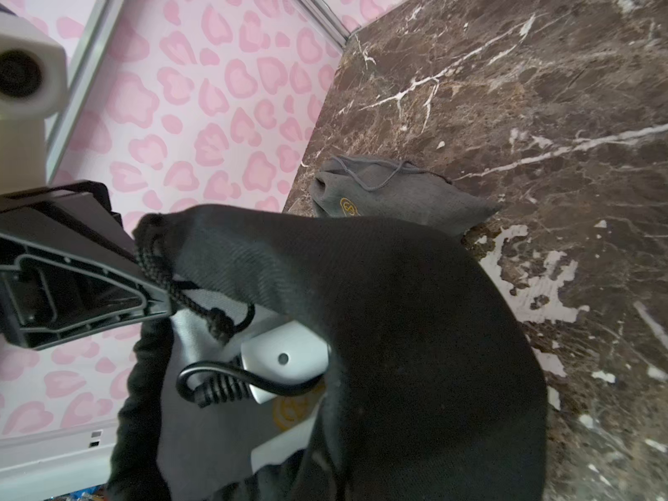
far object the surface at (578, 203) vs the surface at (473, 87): surface at (473, 87)
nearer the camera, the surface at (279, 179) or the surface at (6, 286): surface at (6, 286)
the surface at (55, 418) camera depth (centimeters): 55.0
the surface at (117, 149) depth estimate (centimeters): 52.7
